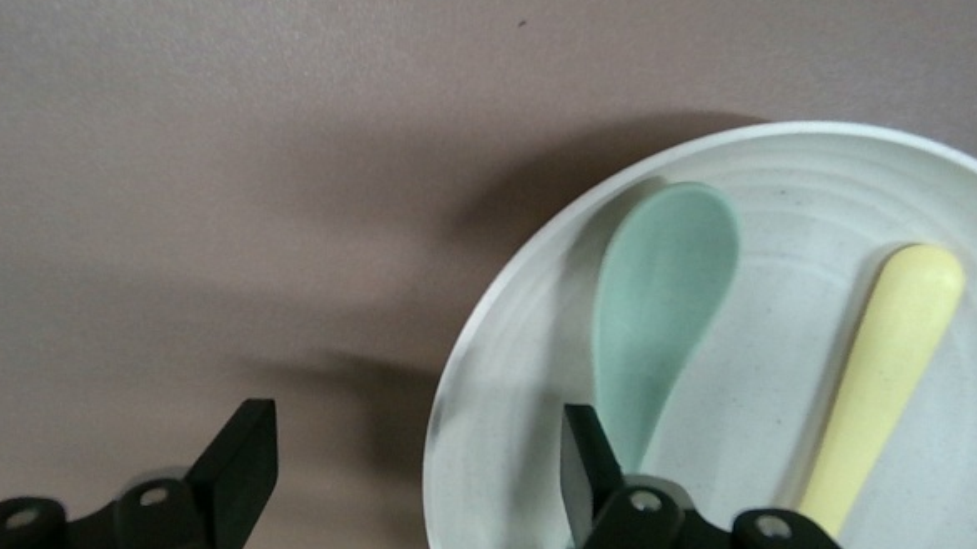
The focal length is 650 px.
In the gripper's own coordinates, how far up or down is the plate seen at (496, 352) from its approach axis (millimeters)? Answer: Up by 17 mm.
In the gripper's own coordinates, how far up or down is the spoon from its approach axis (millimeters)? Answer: Up by 33 mm.
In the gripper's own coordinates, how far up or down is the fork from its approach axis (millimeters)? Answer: Up by 12 mm.
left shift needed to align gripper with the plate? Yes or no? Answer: No.
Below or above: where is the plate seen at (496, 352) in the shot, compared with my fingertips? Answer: Above.
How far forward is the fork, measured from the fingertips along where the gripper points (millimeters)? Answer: Approx. 28 mm.
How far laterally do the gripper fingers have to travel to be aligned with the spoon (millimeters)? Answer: Right by 69 mm.
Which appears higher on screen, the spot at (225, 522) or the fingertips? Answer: The fingertips.
